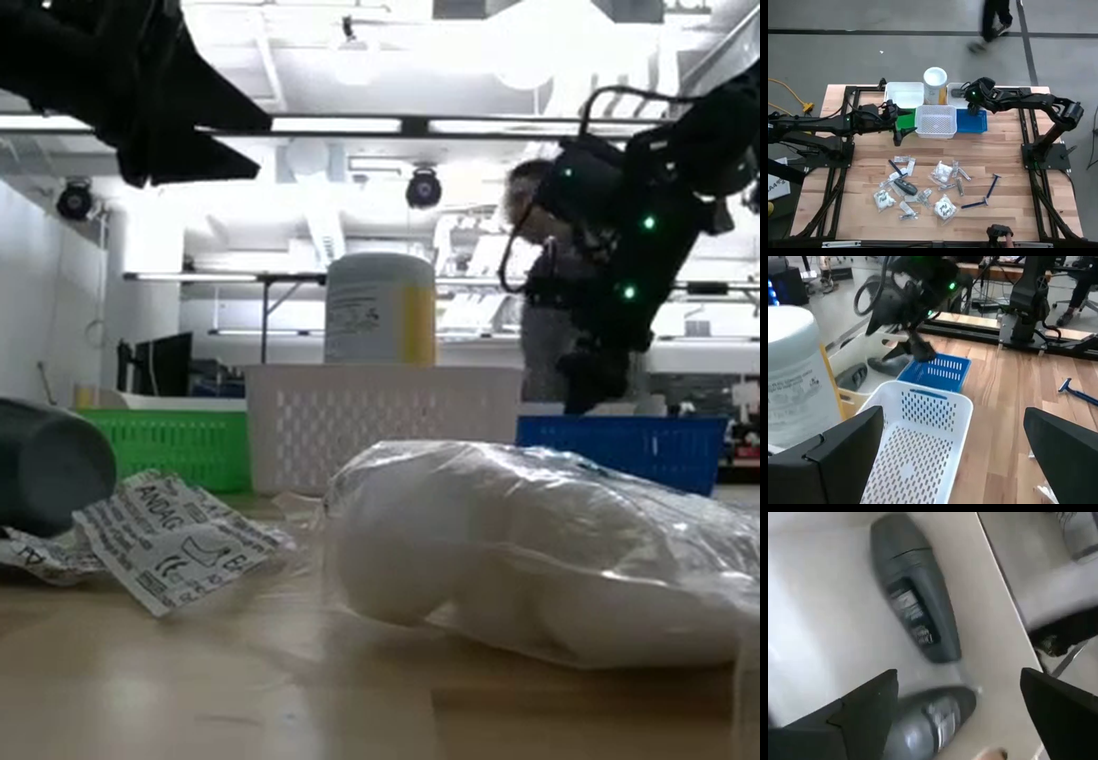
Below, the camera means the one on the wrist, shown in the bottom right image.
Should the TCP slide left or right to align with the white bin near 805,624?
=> Left
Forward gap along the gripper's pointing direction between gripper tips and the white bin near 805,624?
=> 0.043 m
